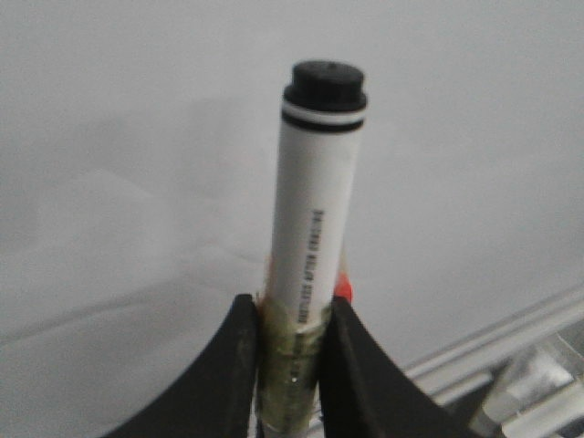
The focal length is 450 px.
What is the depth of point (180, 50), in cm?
12.2
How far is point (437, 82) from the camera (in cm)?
17.1
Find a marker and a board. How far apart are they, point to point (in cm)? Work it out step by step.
Marker: pixel (315, 202), depth ~ 8.2 cm
Board: pixel (119, 137), depth ~ 12.8 cm
Difference in the image plane ~ 5.6 cm
Depth difference = 12.8 - 8.2 = 4.6 cm
Total distance = sqrt(difference in the image plane**2 + depth difference**2) = sqrt(5.6**2 + 4.6**2) = 7.2 cm
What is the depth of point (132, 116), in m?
0.13
